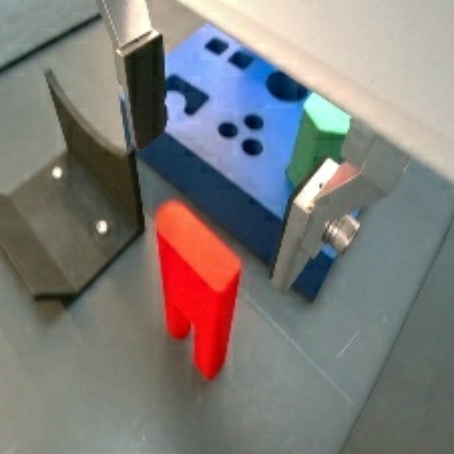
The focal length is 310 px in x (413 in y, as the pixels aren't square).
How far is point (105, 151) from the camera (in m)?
0.263
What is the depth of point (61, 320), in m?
0.256
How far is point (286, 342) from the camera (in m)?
0.250
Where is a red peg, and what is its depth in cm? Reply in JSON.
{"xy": [199, 274], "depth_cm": 15.9}
